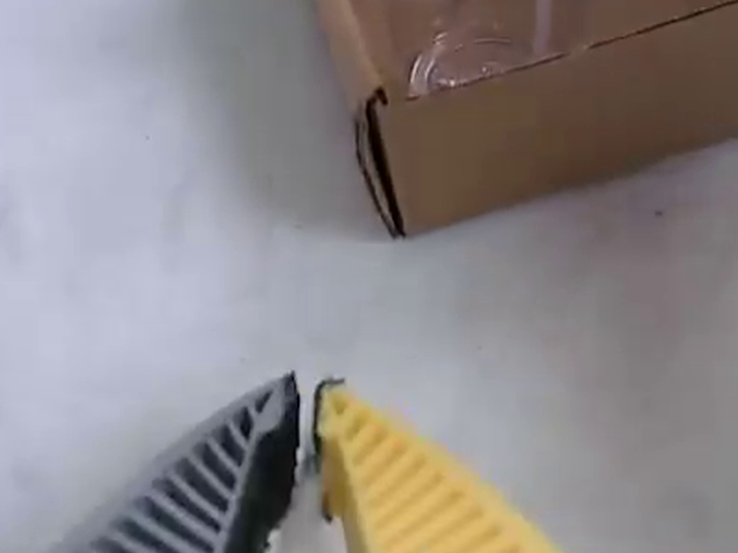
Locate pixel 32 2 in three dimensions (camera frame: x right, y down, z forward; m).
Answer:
(-0.100, -0.081, 0.247)

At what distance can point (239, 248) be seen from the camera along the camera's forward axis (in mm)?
196

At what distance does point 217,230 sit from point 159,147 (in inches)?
1.25

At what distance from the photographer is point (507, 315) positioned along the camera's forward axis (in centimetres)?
17.9

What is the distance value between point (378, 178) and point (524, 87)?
0.035m

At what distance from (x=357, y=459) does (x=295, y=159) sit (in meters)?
0.107

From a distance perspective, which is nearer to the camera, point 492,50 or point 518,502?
point 518,502

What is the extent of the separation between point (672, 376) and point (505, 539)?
0.273 feet

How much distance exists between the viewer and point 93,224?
0.206m

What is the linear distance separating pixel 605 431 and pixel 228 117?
0.397 ft

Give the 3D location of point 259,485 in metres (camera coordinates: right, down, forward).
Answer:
(-0.014, 0.028, 0.110)

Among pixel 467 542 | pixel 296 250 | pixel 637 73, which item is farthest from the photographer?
pixel 296 250

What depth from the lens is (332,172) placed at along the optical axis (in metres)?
0.203

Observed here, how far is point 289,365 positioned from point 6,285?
0.075m

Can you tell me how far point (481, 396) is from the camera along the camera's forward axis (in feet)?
0.562

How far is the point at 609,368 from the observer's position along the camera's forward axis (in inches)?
6.70

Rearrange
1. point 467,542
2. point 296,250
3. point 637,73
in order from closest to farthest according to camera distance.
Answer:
point 467,542 → point 637,73 → point 296,250

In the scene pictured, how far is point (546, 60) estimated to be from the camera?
0.492 ft

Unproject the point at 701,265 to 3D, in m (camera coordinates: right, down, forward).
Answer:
(0.070, -0.002, 0.178)

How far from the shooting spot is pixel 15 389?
187 millimetres

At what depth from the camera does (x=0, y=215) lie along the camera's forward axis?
212 millimetres

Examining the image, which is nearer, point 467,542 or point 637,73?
point 467,542

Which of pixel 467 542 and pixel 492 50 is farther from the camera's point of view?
pixel 492 50
